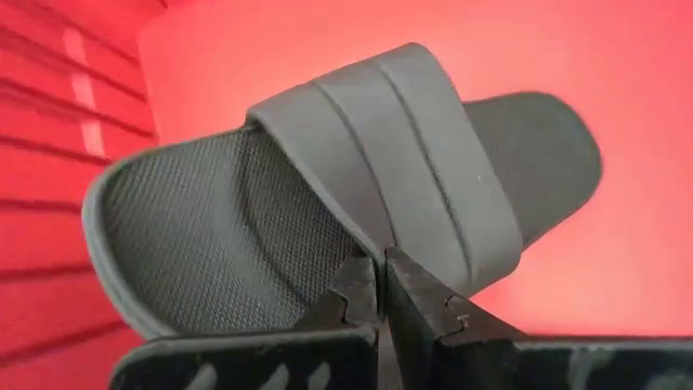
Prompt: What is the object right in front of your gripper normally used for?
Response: Wearing on a foot

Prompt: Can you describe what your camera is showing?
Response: My camera shows a dark grey slide sandal lying on a red surface, with ridged red material at the left and my dark gripper jaws at the bottom, by the sandal's strap.

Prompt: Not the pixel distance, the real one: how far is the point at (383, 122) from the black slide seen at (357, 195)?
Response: 29 millimetres or so.

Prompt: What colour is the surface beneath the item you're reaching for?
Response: The surface is red.

